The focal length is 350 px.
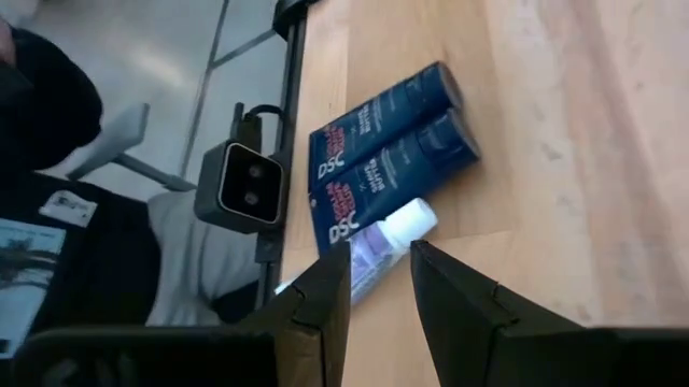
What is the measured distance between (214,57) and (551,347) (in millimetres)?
2485

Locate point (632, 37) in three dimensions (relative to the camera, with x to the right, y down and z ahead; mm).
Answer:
(123, -68, 148)

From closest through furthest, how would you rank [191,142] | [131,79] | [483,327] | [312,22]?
[483,327]
[312,22]
[191,142]
[131,79]

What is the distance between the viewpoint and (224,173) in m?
0.20

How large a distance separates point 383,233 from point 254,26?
220.9 centimetres

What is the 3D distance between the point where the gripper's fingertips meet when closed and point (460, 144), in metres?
0.07

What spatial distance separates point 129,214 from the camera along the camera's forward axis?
2.106 feet

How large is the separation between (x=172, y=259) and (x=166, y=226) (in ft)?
0.23

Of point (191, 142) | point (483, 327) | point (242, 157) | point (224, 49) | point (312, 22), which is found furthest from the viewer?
point (224, 49)

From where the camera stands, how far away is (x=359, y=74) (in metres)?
0.24

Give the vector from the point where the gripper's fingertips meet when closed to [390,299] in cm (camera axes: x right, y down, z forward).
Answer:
(1.1, 3.2, 6.1)

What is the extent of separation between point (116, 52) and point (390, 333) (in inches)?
157.29

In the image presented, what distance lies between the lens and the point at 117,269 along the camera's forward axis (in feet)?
1.84

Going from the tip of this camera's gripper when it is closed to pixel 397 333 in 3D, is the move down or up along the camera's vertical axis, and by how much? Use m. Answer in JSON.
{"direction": "down", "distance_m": 0.046}

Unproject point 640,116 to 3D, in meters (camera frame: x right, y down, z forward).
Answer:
(0.117, -0.031, 0.137)

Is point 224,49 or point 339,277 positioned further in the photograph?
point 224,49

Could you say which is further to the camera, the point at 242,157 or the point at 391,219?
the point at 242,157

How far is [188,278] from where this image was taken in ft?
1.93

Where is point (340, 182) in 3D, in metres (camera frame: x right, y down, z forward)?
(-0.003, -0.008, 0.196)

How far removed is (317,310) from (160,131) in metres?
2.51

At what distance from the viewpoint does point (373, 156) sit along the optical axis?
0.18 metres

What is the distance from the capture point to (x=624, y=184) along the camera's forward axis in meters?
0.13

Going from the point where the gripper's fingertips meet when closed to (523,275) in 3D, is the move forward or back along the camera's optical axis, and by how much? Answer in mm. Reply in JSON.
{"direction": "forward", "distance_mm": 32}

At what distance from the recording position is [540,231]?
143 mm

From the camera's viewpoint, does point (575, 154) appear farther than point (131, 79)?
No

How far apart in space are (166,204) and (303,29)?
19.96 inches

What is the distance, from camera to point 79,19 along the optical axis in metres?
3.53
